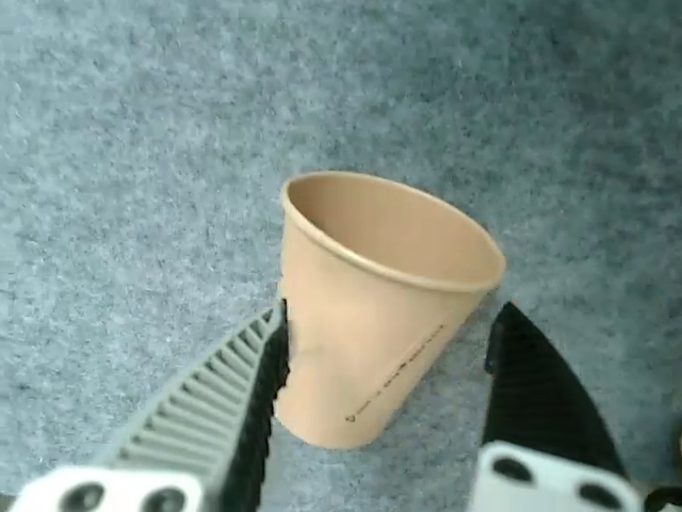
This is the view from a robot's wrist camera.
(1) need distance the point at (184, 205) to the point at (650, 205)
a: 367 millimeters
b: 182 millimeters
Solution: b
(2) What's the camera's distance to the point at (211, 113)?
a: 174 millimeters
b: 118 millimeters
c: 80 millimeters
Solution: a
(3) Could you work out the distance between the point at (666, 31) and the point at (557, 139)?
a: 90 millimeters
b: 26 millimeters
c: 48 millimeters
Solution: c
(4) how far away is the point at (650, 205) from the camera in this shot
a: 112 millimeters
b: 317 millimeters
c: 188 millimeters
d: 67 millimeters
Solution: c
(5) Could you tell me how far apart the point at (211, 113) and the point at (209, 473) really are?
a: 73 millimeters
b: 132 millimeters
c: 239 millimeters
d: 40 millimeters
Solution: b
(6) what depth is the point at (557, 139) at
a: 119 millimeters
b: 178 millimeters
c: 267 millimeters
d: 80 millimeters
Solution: b
